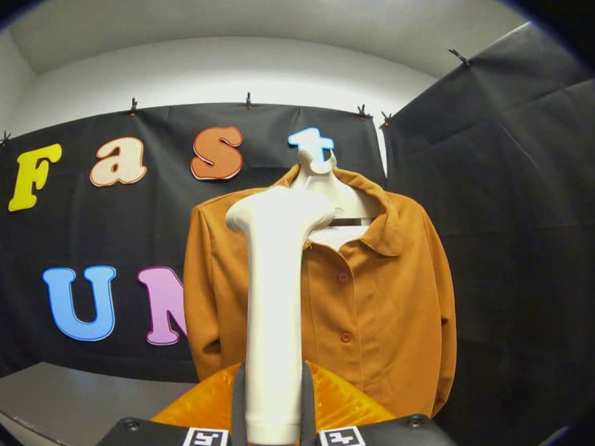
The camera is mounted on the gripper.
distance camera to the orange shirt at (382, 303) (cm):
35.7
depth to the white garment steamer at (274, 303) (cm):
13.1
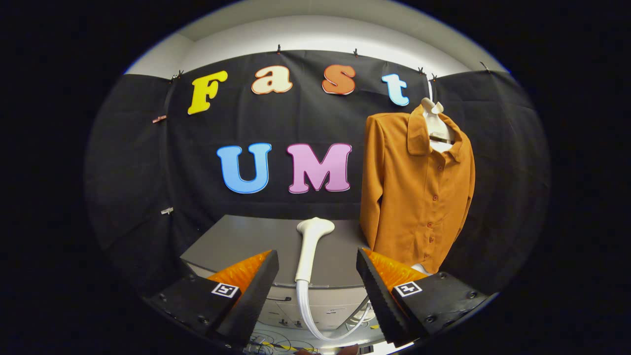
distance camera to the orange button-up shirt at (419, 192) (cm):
37.4
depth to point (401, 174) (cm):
36.4
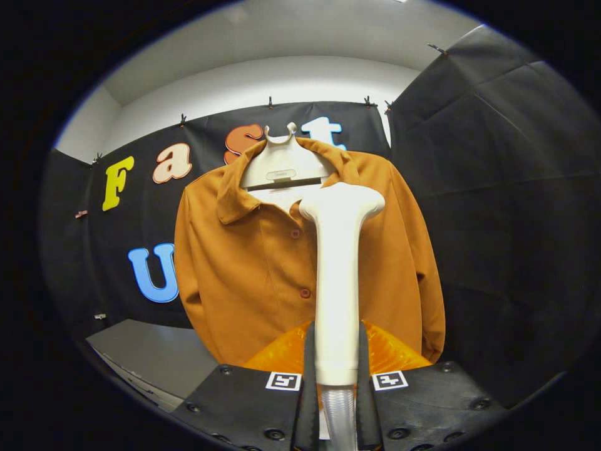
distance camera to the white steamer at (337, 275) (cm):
13.2
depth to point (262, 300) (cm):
28.5
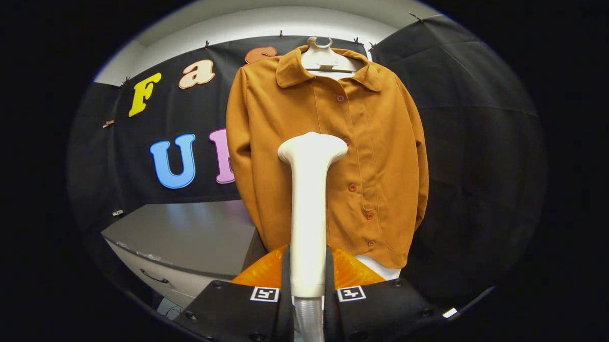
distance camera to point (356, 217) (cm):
30.8
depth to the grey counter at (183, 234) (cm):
24.7
